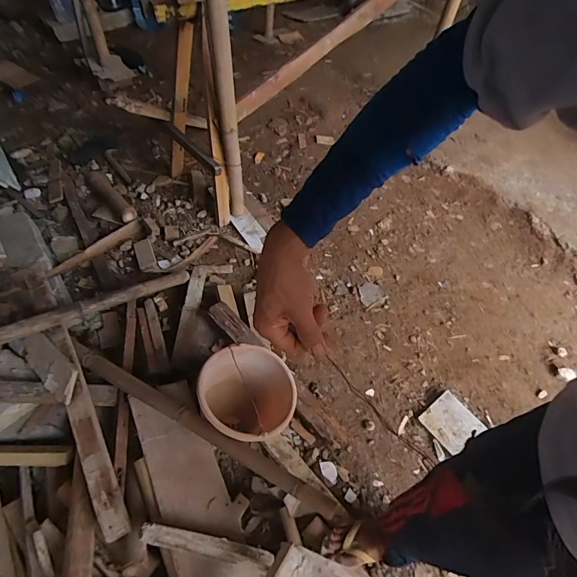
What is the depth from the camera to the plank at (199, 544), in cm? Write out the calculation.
Edges: (140, 531), (273, 560)
True size across the line of sight: about 30.6 cm
Size in pixels = sqrt((273 - 140)^2 + (560 - 531)^2) = 136 px
Focal length: about 380 px
Depth = focal length * true size / size in pixels = 380 * 30.6 / 136 = 85.5 cm
